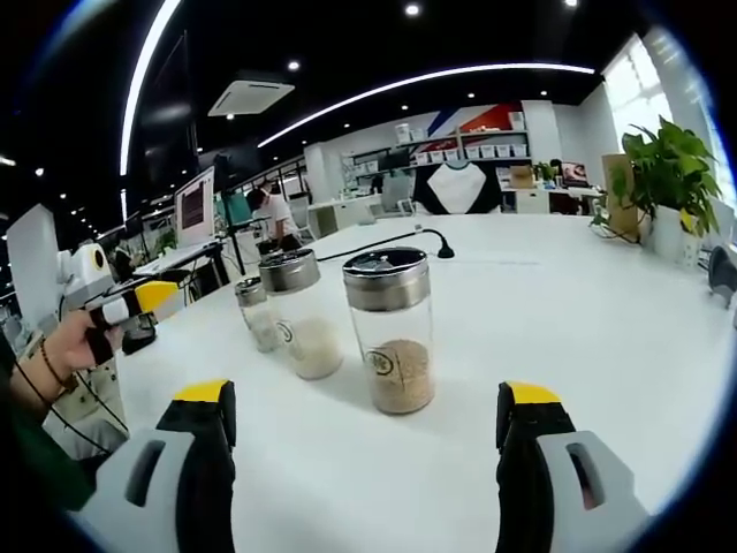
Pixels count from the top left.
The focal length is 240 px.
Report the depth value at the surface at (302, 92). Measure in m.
3.03 m
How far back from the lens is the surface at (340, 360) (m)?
0.24 m
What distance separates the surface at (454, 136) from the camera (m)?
4.07 m
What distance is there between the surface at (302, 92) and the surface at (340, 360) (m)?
4.28 m
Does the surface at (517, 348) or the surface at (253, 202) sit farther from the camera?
The surface at (253, 202)
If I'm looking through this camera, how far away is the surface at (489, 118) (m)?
3.64 m
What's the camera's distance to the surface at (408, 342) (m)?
0.15 m
